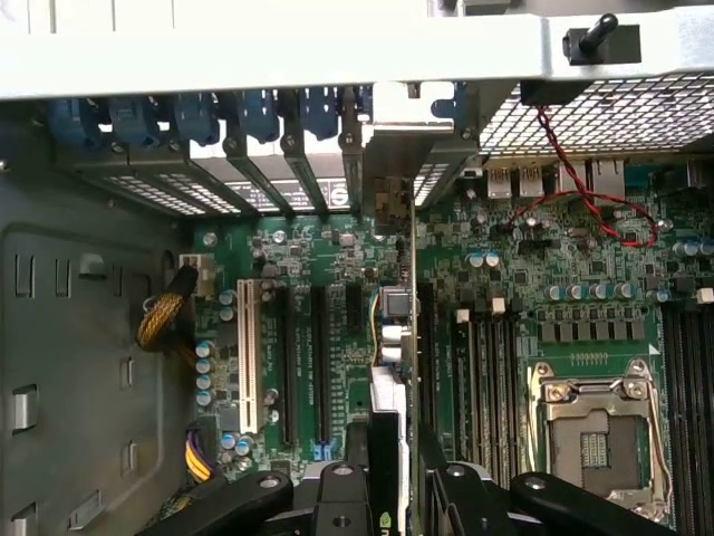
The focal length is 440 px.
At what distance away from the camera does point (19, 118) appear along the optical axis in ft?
0.453

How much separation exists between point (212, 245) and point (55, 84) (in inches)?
6.02

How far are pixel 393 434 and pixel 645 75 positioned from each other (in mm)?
114

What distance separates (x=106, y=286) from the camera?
18.7 centimetres

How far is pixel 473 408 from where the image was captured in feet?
0.832

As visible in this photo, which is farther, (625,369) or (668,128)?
(625,369)

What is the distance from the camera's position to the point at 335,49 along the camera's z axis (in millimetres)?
112

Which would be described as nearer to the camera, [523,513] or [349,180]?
[523,513]

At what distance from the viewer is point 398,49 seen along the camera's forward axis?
11.1 centimetres

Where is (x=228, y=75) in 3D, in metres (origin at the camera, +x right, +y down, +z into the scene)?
(-0.033, -0.051, 0.112)

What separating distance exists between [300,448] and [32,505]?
13.6cm

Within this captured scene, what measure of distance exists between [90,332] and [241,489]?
0.120m

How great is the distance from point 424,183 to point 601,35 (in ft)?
0.325

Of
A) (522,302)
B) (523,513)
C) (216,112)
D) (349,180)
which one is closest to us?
(523,513)

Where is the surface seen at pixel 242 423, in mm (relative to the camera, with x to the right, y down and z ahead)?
(-63, 84, 244)

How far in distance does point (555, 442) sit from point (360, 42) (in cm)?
23.7

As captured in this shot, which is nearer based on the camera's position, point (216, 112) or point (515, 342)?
point (216, 112)

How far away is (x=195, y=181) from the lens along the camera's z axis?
0.181m

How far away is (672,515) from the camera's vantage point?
0.248 m

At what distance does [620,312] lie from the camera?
25.5 cm

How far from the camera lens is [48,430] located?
14.9 centimetres

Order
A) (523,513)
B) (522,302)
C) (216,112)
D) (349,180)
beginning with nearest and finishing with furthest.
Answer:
1. (523,513)
2. (216,112)
3. (349,180)
4. (522,302)

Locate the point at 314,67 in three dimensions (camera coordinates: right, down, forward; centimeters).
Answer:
(-1.1, -5.3, 11.2)
